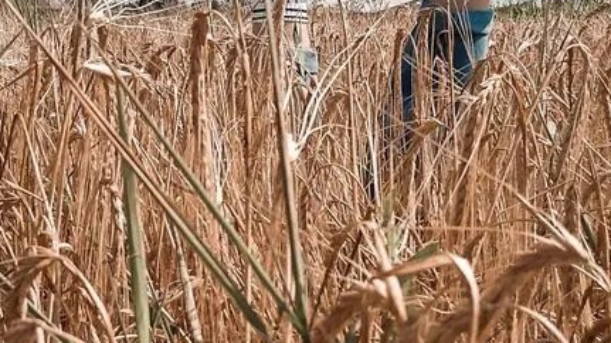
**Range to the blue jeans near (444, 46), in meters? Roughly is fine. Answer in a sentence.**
From the lens, the blue jeans near (444, 46) is about 2.06 m away.

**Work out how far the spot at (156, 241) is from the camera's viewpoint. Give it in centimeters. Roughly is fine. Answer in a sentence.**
The camera is separated from the spot at (156, 241) by 141 cm.

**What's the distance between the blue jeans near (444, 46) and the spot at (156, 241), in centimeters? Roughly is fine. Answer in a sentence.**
The direct distance between the blue jeans near (444, 46) and the spot at (156, 241) works out to 72 cm.

